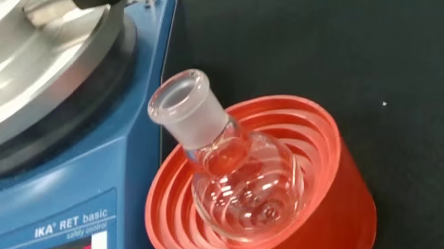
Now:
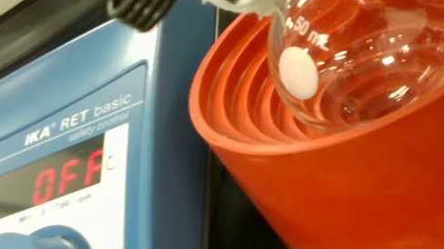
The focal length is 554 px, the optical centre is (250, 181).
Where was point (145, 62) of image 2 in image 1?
[115, 188]
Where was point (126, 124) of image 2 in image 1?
[105, 232]
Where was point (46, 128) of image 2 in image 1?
[50, 226]
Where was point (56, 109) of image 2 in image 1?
[56, 213]
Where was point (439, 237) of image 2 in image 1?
out of view
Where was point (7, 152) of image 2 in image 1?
[23, 240]
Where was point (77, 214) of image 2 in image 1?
out of view
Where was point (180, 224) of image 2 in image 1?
out of view
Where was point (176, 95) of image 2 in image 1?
[136, 209]
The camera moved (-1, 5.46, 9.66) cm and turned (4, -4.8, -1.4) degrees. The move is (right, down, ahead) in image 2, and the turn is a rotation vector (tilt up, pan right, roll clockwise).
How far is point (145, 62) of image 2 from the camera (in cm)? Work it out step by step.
Match in image 1: (115, 188)
Lens distortion: small
With the camera's turn undone = (115, 188) rotated by (-4, 4.8, 1.4) degrees = (162, 224)
Disparity in y = 224 - 62 = 162 px
Pixels from centre = 224 - 181 = 43 px
Depth = (focal length * move down - pixels from centre * move ahead) / disparity = (554 * 5.46 - 43 * 9.66) / 162 = (3024.84 - 415.38) / 162 = 2609.46 / 162 = 16.1 cm
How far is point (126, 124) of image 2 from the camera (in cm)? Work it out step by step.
Match in image 1: (105, 232)
Lens distortion: small
With the camera's turn undone = (105, 232) rotated by (-4, 4.8, 1.4) degrees = (151, 267)
Disparity in y = 267 - 124 = 143 px
Pixels from centre = 267 - 181 = 86 px
Depth = (focal length * move down - pixels from centre * move ahead) / disparity = (554 * 5.46 - 86 * 9.66) / 143 = (3024.84 - 830.76) / 143 = 2194.08 / 143 = 15.3 cm
